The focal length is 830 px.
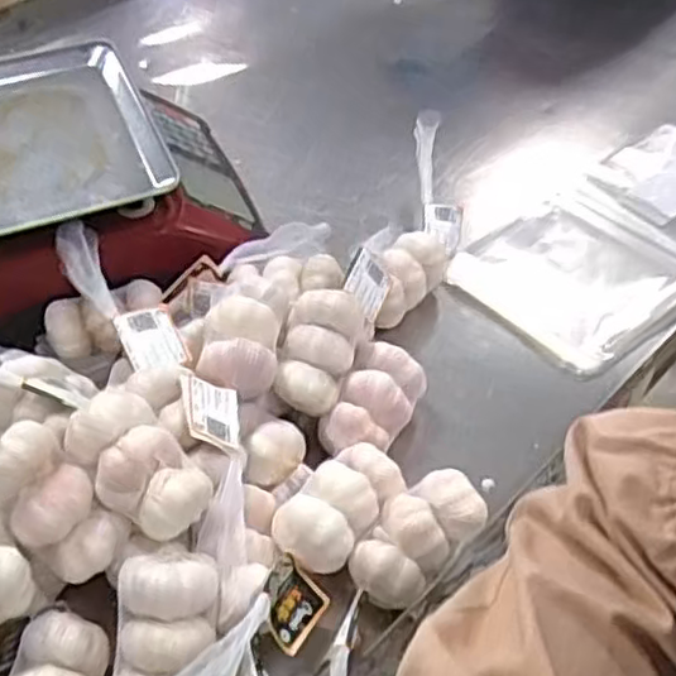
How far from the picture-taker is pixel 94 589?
0.591 metres

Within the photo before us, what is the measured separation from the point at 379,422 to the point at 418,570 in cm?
13.9

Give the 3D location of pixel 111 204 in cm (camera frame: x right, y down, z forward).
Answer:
(-19.8, -11.7, 72.6)

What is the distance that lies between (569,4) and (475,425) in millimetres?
819

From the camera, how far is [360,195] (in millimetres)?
957

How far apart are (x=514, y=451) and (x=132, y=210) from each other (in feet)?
1.333

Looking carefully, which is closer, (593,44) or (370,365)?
(370,365)

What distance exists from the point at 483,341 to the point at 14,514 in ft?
1.447

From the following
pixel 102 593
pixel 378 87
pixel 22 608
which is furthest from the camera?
pixel 378 87

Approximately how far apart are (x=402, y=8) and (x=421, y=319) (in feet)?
2.214

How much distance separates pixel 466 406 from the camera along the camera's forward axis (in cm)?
73.7

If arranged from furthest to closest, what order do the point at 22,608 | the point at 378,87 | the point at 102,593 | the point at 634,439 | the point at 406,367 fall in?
the point at 378,87, the point at 406,367, the point at 102,593, the point at 22,608, the point at 634,439

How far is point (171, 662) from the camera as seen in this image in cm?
51.0

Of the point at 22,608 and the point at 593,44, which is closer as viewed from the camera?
the point at 22,608

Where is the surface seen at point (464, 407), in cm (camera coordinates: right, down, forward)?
(11.2, 6.2, 73.5)

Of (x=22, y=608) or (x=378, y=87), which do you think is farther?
(x=378, y=87)

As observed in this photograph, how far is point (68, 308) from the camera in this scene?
740 mm

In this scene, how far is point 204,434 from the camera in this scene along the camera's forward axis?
1.924 feet

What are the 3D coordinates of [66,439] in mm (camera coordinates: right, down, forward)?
(-188, 70, 567)

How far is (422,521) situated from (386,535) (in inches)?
1.11

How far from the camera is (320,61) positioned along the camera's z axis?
3.979 feet

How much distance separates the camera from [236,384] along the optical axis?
0.637 m

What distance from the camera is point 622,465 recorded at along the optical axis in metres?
0.363
